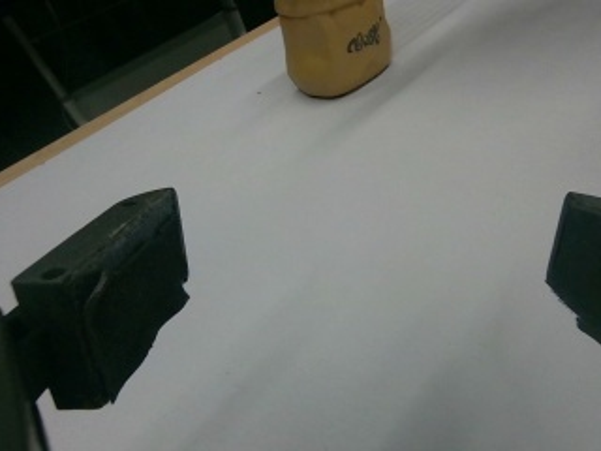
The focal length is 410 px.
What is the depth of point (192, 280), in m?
0.203
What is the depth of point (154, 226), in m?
0.085
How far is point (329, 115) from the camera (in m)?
0.292
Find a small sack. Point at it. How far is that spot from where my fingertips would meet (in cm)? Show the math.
Where the fingertips would meet: at (374, 232), depth ≈ 11.2 cm
Small sack: at (337, 31), depth ≈ 27.5 cm
Ahead = object depth - fingertip depth = 27.5 - 11.2 = 16.3 cm
Right of the fingertips ≈ -1.1 cm
Down from the fingertips ≈ -13.4 cm
Straight-line distance = sqrt(ahead^2 + right^2 + down^2) = sqrt(16.3^2 + (-1.1)^2 + (-13.4)^2) = 21.1 cm
